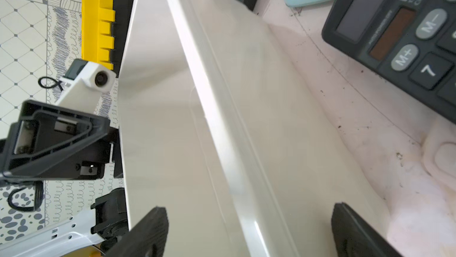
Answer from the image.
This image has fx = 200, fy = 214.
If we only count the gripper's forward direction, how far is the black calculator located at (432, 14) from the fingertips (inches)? 2.6 inches forward.
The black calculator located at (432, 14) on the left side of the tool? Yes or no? No.
